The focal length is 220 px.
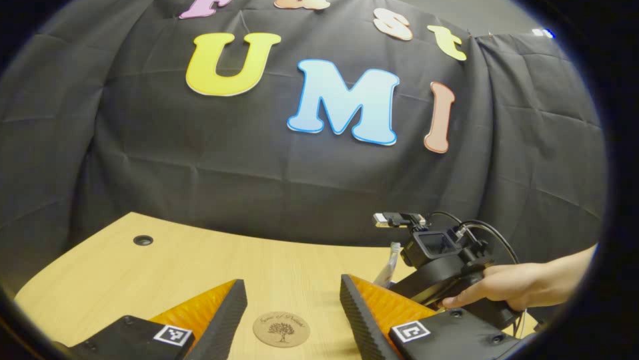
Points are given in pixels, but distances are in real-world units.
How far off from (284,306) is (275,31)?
3.652ft

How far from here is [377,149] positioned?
2.847 ft

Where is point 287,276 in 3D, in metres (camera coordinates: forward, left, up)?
(0.501, 0.076, -0.284)

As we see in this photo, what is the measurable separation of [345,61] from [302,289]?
97.2 cm

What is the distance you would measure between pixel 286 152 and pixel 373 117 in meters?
0.396

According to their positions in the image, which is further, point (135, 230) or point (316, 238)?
point (316, 238)

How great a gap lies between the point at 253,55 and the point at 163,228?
82.5 cm

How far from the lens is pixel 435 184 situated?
94.3cm

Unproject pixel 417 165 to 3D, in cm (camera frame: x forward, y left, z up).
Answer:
(90.1, -44.7, 7.7)

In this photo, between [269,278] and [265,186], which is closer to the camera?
[269,278]

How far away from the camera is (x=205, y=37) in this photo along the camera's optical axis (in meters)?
0.640

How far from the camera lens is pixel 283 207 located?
80.4cm

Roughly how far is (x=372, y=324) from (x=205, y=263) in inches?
20.61

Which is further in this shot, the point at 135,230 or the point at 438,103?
the point at 438,103

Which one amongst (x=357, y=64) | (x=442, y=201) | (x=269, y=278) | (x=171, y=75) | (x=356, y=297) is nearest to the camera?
(x=356, y=297)

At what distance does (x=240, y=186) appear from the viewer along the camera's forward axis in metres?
0.758

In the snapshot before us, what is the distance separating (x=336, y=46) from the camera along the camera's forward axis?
0.786 m

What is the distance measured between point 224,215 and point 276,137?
0.394 meters

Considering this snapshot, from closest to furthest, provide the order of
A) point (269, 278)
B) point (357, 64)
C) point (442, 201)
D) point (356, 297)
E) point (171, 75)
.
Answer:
point (356, 297)
point (269, 278)
point (171, 75)
point (357, 64)
point (442, 201)

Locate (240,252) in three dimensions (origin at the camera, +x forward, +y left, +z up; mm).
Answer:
(564, 228, -242)

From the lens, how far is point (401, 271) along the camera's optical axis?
0.620 metres

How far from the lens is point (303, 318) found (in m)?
0.352

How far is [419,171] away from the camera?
0.907 meters
